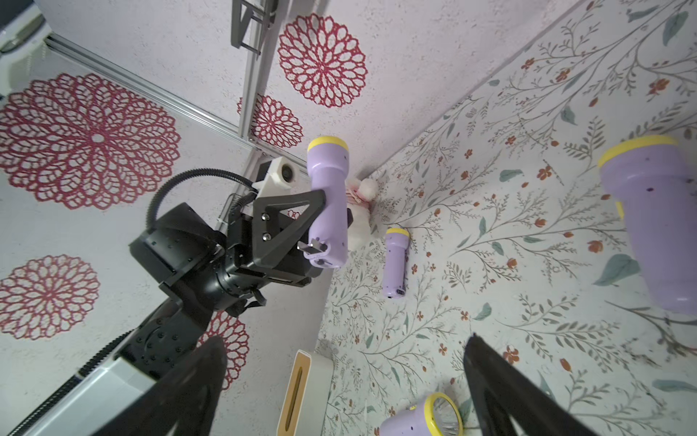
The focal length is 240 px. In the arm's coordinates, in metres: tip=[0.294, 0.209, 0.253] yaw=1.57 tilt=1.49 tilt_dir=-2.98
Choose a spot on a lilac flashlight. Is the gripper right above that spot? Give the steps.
Lilac flashlight: at (398, 235)
Going straight down, the gripper lands: below the picture
Error right in the picture ~ -0.144 m
Error up in the picture ~ 0.310 m
Picture right, in the arm's axes = (cos(yaw), sin(yaw)) = (cos(1.57), sin(1.57)) = (0.001, 1.000)
Picture up, in the arm's axes = (-sin(yaw), cos(yaw)) = (-1.000, 0.001)
Move = error right * picture right + error up * picture up = -0.144 * (0.001, 1.000) + 0.310 * (-1.000, 0.001) = (-0.310, -0.144) m
Goal = tip + move = (0.294, 0.209) + (-0.310, -0.144) = (-0.016, 0.065) m
Length of the move = sqrt((-0.310)**2 + (-0.144)**2) = 0.342 m
Lined up (within 0.02 m)? 0.342 >= 0.02, so no
